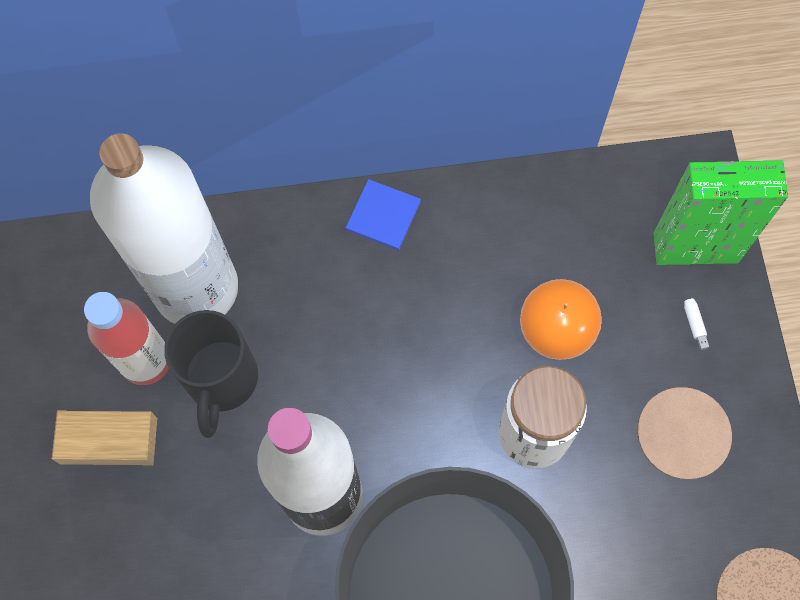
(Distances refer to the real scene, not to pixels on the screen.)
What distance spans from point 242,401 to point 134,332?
0.147 meters

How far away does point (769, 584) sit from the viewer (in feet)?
3.461

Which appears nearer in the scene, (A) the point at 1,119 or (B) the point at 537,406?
(B) the point at 537,406

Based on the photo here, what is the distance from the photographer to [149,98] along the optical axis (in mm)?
1591

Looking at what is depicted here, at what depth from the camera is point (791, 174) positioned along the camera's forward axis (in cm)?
222.7

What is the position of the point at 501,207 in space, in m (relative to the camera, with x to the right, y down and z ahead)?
(0.106, -0.096, 1.185)

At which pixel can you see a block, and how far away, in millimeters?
[104, 438], 1082 millimeters

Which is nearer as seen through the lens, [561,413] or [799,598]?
[561,413]

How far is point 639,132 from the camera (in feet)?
7.421

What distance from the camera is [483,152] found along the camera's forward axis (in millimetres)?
1893

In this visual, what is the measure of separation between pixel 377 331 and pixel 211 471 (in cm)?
21.3

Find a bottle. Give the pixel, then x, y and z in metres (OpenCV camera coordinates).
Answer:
(126,338), at (-0.243, 0.034, 1.013)

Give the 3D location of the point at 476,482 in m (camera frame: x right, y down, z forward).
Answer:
(0.068, 0.163, 1.018)

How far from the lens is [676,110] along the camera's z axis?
227.6 centimetres

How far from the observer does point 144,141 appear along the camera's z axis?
1.707 metres

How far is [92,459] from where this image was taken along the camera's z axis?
1078 mm

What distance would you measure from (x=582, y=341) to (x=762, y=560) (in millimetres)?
263

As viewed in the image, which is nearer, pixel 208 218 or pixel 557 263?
pixel 208 218

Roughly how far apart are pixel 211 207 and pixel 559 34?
62.6 centimetres
